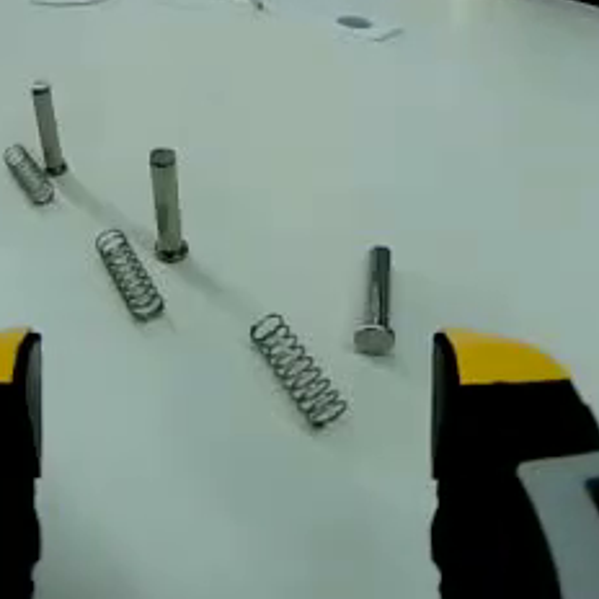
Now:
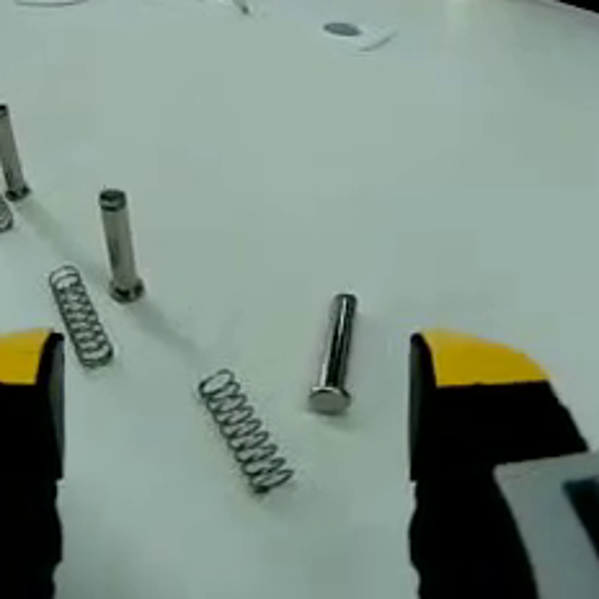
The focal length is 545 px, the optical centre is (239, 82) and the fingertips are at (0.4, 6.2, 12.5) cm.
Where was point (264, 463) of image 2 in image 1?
[318, 399]
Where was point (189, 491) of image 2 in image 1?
[241, 432]
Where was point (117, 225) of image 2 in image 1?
[165, 186]
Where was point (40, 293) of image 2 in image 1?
[86, 257]
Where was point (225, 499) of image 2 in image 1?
[280, 436]
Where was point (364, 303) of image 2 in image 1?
[396, 257]
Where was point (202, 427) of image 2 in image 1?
[253, 369]
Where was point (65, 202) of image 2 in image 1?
[104, 177]
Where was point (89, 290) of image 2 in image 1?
[136, 251]
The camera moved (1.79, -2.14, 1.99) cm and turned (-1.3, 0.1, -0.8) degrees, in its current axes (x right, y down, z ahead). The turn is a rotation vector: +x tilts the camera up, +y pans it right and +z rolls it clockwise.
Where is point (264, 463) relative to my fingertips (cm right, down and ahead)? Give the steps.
In image 1: (318, 399)
Lens distortion: too large to triangulate
Depth ≈ 16.3 cm
Right of the camera ≈ 0.9 cm
Down from the camera ≈ 13.9 cm
From the fingertips = (right, down, depth) - fingertips = (0.9, 13.9, 16.3) - (0.4, 6.2, 12.5) = (0.5, 7.7, 3.8) cm
Between the fingers? no
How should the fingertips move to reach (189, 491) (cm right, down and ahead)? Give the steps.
In image 1: (241, 432)
Lens distortion: too large to triangulate
Depth ≈ 15.2 cm
Right of the camera ≈ -1.7 cm
Down from the camera ≈ 14.5 cm
From the fingertips = (right, down, depth) - fingertips = (-1.7, 14.5, 15.2) - (0.4, 6.2, 12.5) = (-2.1, 8.3, 2.7) cm
Between the fingers? no
